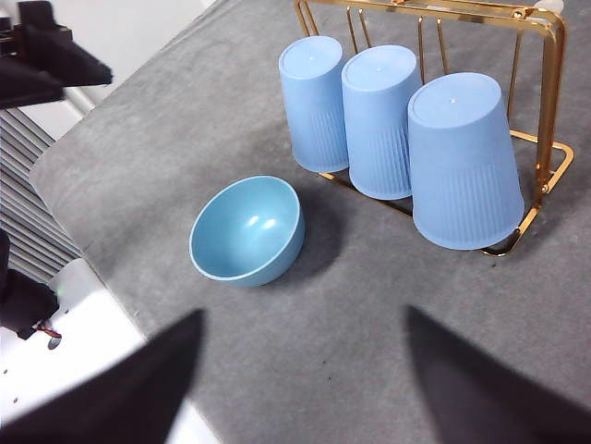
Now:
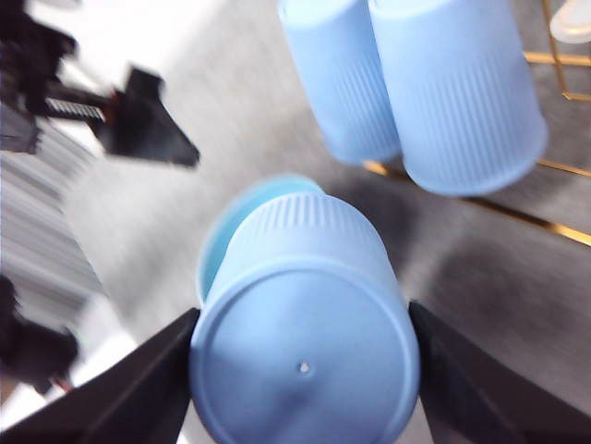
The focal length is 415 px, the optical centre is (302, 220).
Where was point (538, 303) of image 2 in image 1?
[422, 274]
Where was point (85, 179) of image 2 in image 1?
[53, 153]
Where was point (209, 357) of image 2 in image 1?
moved
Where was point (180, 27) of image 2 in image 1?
[159, 26]
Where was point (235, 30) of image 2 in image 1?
[212, 41]
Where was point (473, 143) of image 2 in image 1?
[394, 170]
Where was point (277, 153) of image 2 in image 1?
[249, 155]
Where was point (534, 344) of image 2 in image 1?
[416, 297]
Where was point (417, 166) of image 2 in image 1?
[359, 179]
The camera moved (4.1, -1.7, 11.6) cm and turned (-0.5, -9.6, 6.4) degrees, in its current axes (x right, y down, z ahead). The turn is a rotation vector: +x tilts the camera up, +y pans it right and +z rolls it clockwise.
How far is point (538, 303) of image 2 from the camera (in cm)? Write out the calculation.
Same point in image 1: (422, 274)
Lens distortion: small
With the camera's turn undone = (422, 274) rotated by (0.5, 9.6, -6.4) degrees = (507, 255)
Parallax in y = 255 - 303 = -48 px
Pixels from centre = 255 - 220 = 35 px
Depth = (focal length * move down - pixels from centre * move ahead) / parallax = (415 * (-1.7) - 35 * 11.6) / (-48) = (-705.5 - 406) / (-48) = -1111.5 / (-48) = 23.2 cm
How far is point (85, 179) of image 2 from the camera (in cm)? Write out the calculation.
Same point in image 1: (53, 153)
Lens distortion: small
With the camera's turn undone = (53, 153) rotated by (0.5, 9.6, -6.4) degrees = (134, 177)
Parallax in x = 134 - 85 = 49 px
Pixels from centre = 134 - 302 = -168 px
Depth = (focal length * move right - pixels from centre * move ahead) / parallax = (415 * 4.1 - (-168) * 11.6) / 49 = (1701.5 - (-1948.8)) / 49 = 3650.3 / 49 = 74.5 cm
